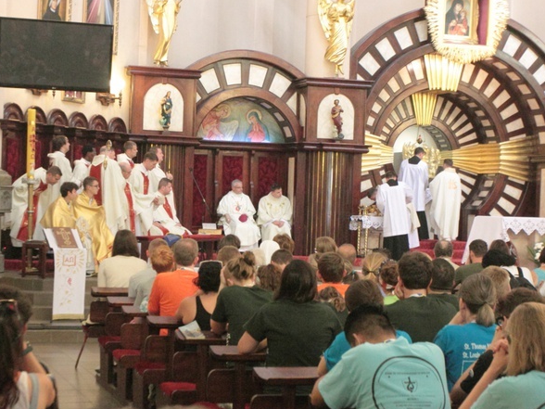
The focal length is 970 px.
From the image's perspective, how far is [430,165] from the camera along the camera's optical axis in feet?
65.1

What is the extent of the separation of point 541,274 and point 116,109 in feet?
29.8

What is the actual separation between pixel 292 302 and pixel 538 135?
570 inches

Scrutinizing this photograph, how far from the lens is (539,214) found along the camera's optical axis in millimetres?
18633

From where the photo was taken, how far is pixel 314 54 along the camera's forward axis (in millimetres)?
16945

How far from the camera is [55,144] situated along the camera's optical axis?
45.1ft

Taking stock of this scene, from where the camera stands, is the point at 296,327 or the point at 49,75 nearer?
the point at 296,327

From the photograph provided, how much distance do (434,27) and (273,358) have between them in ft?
44.6

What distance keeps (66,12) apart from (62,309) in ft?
19.0

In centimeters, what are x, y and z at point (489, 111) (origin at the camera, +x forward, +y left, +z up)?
(1898, -423, 181)

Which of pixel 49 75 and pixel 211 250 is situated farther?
pixel 211 250

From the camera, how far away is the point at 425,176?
1829 cm

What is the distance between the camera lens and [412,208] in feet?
56.9

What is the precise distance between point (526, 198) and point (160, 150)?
25.2 ft

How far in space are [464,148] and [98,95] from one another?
7.80 metres

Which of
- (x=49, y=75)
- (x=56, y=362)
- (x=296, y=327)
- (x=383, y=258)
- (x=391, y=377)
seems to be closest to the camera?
(x=391, y=377)

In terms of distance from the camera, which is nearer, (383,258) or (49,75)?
(383,258)

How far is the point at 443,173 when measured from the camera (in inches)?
713

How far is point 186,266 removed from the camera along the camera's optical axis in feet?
25.2

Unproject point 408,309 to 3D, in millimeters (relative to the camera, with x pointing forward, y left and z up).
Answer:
(5403, -755, -583)

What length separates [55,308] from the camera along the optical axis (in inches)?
432

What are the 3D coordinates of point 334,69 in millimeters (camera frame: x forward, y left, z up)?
(16953, -1077, 2366)

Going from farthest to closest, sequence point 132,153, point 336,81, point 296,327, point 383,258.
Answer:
point 336,81
point 132,153
point 383,258
point 296,327
